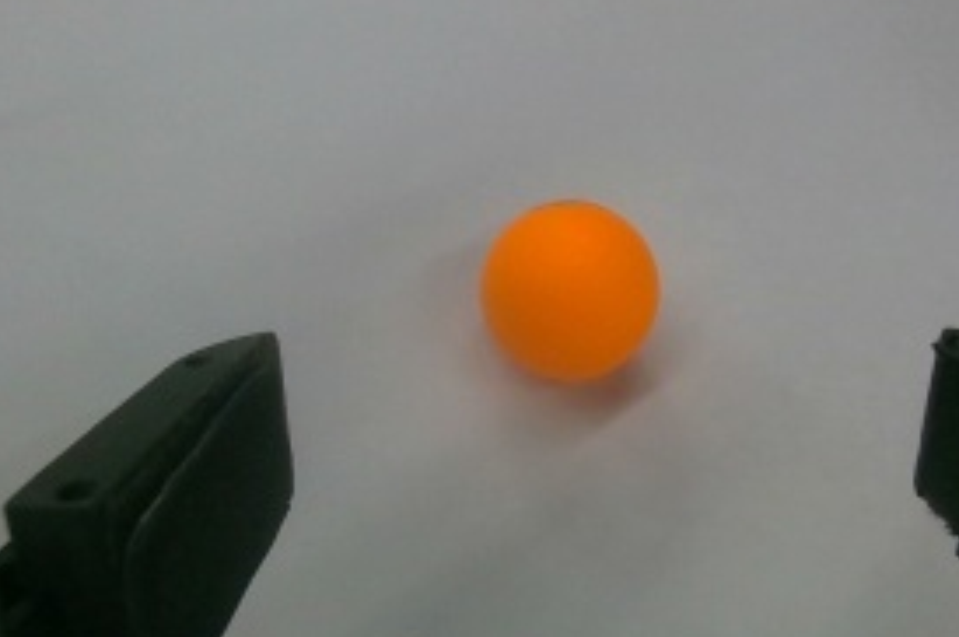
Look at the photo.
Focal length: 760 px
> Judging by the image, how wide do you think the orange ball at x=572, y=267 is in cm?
around 3.7 centimetres
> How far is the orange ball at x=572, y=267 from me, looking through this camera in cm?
around 15.5 centimetres
